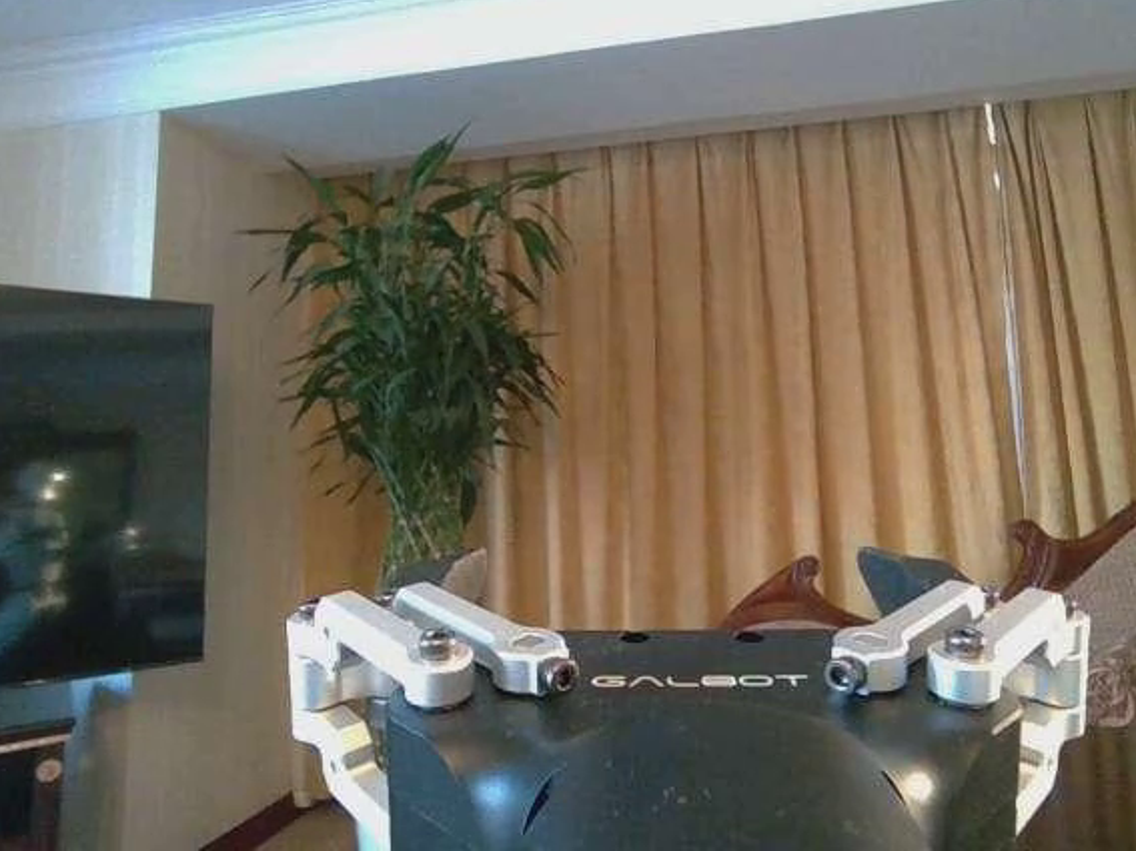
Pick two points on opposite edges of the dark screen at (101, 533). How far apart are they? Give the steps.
Physical span: about 93.5 cm
Opposite edges: (101, 295), (101, 675)
Span in pixels = 675 - 295 = 380 px
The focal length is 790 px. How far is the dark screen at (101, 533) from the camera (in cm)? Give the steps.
Depth = focal length * physical span / span in pixels = 790 * 93.5 / 380 = 194.4 cm
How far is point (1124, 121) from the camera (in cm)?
262.2
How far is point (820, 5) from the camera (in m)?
1.999
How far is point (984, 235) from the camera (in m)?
2.616
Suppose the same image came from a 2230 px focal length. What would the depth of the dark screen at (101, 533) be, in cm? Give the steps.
Depth = focal length * physical span / span in pixels = 2230 * 93.5 / 380 = 548.7 cm
